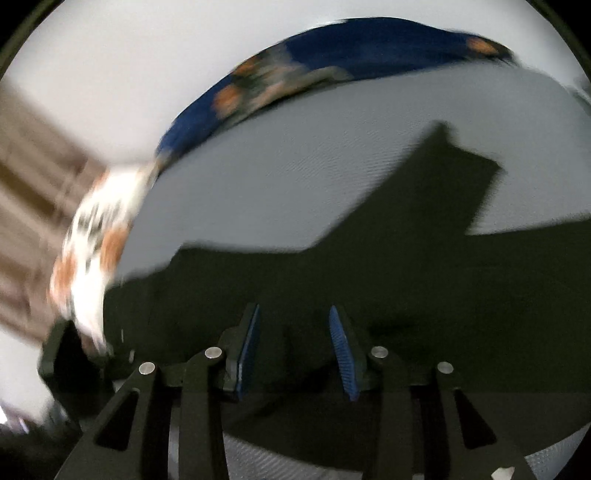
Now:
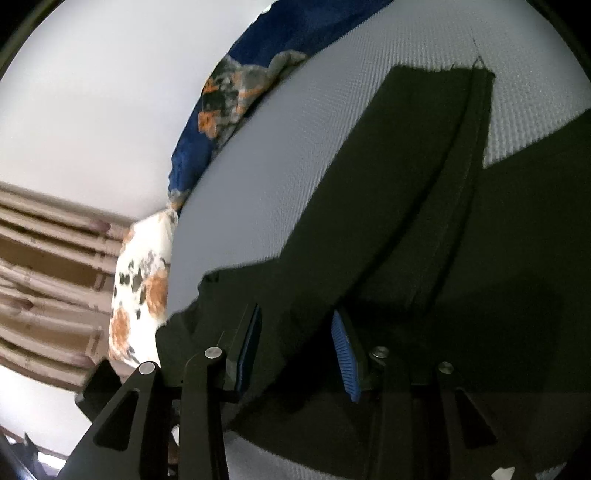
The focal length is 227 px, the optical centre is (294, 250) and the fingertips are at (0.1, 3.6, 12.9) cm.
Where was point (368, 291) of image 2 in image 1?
[371, 295]
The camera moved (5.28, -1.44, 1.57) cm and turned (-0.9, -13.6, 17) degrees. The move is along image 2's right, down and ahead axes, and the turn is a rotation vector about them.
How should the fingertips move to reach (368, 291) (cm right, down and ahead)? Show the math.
Same point in image 1: (371, 295)
Lens distortion: small
With the camera's turn undone = (371, 295) rotated by (0.9, 13.6, -17) degrees = (448, 261)
Parallax in x = 448 - 368 = 80 px
Pixels from centre = 448 - 294 = 154 px
Depth = (focal length × move right - pixels from centre × move ahead) / parallax = (227 × 5.28 - 154 × 1.57) / 80 = (1198.56 - 241.78) / 80 = 956.78 / 80 = 12.0 cm
Right of the camera ≈ 4.1 cm
Down from the camera ≈ 2.3 cm
From the fingertips = (right, down, depth) - fingertips = (4.1, 2.3, 12.0) - (0.1, 3.6, 12.9) = (4.0, -1.3, -0.9) cm
Between the fingers? maybe
